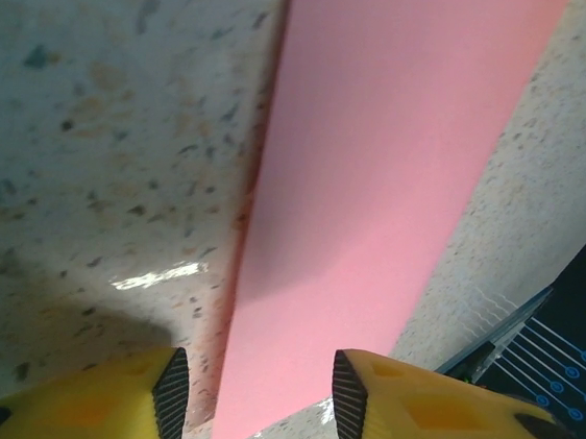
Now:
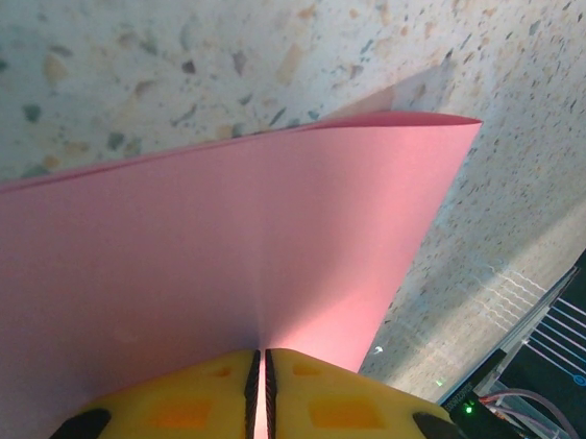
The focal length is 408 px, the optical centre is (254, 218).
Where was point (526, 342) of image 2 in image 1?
[497, 358]
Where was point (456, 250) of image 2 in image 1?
[573, 108]
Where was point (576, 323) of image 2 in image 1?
[547, 344]
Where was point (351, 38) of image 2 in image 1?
out of view
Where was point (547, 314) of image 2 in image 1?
[520, 332]
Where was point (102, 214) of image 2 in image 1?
out of view
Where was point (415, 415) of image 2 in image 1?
on the gripper
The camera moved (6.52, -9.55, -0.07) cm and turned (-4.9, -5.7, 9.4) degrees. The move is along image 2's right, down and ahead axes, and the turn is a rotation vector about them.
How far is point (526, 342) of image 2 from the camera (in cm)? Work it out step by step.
In image 1: (497, 358)
Lens distortion: small
Without the rotation = (497, 358) rotated by (4.9, 5.7, -9.4) degrees = (568, 282)
Parallax in y = 282 - 342 = -60 px
Pixels from centre = 282 - 218 = 64 px
Depth = (focal length × move down - pixels from centre × move ahead) / parallax = (408 × (-9.55) - 64 × (-0.07)) / (-60) = (-3896.4 - (-4.48)) / (-60) = -3891.92 / (-60) = 64.9 cm
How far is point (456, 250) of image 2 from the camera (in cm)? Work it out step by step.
In image 1: (573, 108)
Lens distortion: small
Without the rotation = (573, 108) rotated by (4.9, 5.7, -9.4) degrees = (628, -3)
Parallax in y = -3 - 250 = -253 px
Pixels from centre = -3 - 218 = -221 px
Depth = (focal length × move down - pixels from centre × move ahead) / parallax = (408 × (-9.55) - (-221) × (-0.07)) / (-253) = (-3896.4 - 15.47) / (-253) = -3911.87 / (-253) = 15.5 cm
